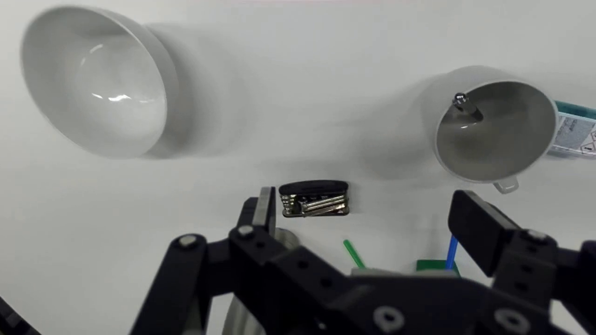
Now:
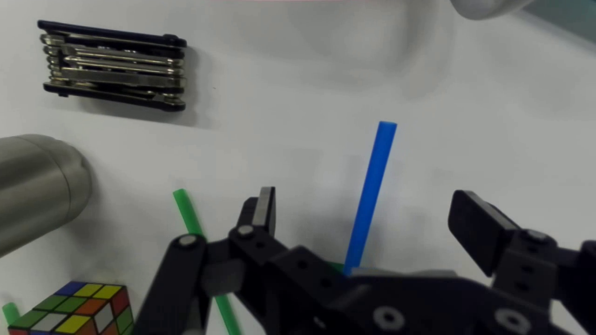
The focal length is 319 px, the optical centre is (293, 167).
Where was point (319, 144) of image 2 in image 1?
[418, 212]
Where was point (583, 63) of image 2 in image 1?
[549, 163]
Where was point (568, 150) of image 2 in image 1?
[548, 198]
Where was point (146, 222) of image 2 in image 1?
[329, 257]
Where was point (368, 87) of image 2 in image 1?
[441, 186]
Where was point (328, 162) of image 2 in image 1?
[424, 219]
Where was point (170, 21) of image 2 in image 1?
[335, 172]
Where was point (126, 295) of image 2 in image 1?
hidden
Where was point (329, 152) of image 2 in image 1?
[424, 215]
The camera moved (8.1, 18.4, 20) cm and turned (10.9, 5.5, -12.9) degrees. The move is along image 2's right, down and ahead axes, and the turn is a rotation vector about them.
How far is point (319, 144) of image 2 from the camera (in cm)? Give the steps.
In image 1: (418, 212)
Lens distortion: small
With the camera's turn undone = (418, 212) rotated by (-10.9, -5.5, 12.9) degrees = (369, 298)
Parallax in y = 298 - 144 = 154 px
Pixels from centre = 298 - 167 = 131 px
Depth = (focal length × move down - pixels from centre × move ahead) / parallax = (319 × 18.4 - 131 × 20) / 154 = (5869.6 - 2620) / 154 = 3249.6 / 154 = 21.1 cm
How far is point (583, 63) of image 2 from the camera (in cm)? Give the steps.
In image 1: (549, 163)
Lens distortion: small
With the camera's turn undone = (549, 163) rotated by (-10.9, -5.5, 12.9) degrees = (497, 274)
Parallax in y = 274 - 63 = 211 px
Pixels from centre = 274 - 167 = 107 px
Depth = (focal length × move down - pixels from centre × move ahead) / parallax = (319 × 18.4 - 107 × 20) / 211 = (5869.6 - 2140) / 211 = 3729.6 / 211 = 17.7 cm
